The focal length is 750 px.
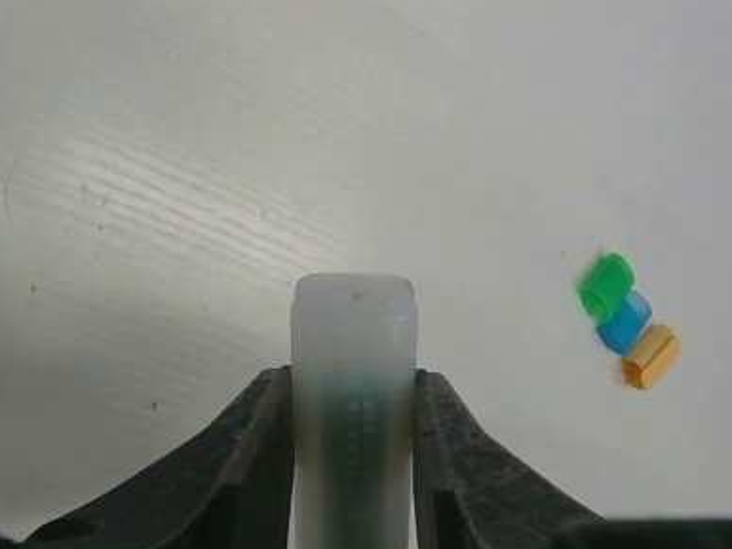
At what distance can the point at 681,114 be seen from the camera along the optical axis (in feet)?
1.469

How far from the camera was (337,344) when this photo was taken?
0.140 meters

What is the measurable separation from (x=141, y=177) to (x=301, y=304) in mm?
132

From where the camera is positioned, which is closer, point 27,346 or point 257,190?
point 27,346

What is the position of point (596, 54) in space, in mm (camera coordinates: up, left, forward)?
(115, -121, 391)

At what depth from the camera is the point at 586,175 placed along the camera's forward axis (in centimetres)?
39.8

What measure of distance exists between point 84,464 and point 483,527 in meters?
0.211

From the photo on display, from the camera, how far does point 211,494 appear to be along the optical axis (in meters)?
0.085

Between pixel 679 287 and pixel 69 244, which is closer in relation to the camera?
pixel 69 244

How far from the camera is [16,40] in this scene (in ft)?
0.738

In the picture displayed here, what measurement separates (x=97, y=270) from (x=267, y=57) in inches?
3.87

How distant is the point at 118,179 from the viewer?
24.8 cm

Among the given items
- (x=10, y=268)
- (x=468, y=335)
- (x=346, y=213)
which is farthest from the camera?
(x=468, y=335)

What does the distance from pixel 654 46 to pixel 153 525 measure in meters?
0.423

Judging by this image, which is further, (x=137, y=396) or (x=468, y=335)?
(x=468, y=335)

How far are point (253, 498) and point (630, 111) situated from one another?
377mm

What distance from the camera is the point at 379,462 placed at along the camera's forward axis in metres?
0.148

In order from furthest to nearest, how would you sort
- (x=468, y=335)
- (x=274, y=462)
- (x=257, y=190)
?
(x=468, y=335)
(x=257, y=190)
(x=274, y=462)

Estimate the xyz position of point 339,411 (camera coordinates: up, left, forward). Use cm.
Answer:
(-2.7, 0.5, 14.5)

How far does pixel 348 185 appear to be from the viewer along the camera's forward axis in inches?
11.99

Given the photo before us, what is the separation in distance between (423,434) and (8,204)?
6.85 inches

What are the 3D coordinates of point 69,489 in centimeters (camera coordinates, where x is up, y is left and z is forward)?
(-7.2, 9.9, 24.7)

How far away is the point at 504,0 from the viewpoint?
34.5cm
